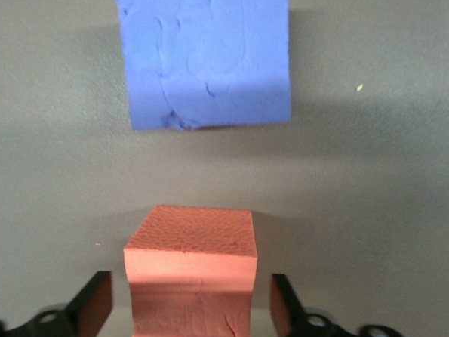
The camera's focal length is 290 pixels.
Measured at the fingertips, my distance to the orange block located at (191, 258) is 4.7 centimeters.
